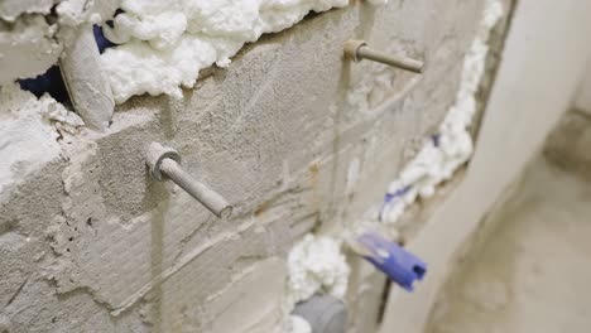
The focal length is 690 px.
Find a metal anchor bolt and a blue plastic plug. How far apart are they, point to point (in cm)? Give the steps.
Metal anchor bolt: pixel (183, 179), depth ≈ 47.1 cm
Blue plastic plug: pixel (393, 260), depth ≈ 80.3 cm
Gap in the image plane ≈ 21.4 cm
Depth gap = 80.3 - 47.1 = 33.2 cm
Distance = √(gap in the image plane² + depth gap²) = √(21.4² + 33.2²) = 39.5 cm
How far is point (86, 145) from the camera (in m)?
0.456
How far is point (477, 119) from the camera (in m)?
1.031
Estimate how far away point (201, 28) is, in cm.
48.6
